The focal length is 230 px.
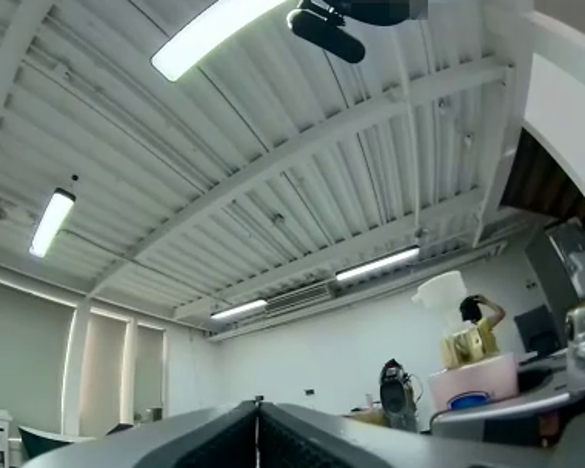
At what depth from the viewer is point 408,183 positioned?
265.6cm

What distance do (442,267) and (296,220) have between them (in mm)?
2676

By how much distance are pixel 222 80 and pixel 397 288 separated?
4.196m

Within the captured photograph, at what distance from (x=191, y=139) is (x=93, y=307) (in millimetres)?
3440

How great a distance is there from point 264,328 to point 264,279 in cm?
199.0

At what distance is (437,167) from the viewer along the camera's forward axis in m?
2.519

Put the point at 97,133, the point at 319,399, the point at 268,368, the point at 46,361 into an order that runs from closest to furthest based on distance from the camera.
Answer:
the point at 97,133, the point at 46,361, the point at 319,399, the point at 268,368

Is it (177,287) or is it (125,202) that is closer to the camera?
(125,202)

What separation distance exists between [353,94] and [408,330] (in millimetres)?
3736

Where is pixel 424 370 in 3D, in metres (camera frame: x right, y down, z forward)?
(2.323, 2.161, 3.305)

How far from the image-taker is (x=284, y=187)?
94.37 inches

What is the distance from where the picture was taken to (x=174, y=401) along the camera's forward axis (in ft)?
11.235

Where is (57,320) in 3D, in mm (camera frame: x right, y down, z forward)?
(-3645, 1179, 2335)

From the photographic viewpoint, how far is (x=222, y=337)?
4798 mm

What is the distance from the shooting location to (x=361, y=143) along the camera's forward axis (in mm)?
2155

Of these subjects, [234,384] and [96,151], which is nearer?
[96,151]

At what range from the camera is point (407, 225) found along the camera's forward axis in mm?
3016

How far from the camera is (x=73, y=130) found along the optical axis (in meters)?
1.333

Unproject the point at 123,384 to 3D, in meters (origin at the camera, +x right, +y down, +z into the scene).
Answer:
(-2.879, 2.498, 2.774)

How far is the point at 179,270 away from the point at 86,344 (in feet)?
6.943

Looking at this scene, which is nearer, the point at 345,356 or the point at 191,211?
the point at 191,211

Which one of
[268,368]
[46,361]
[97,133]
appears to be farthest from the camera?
[268,368]

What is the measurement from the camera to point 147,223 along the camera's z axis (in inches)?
91.56
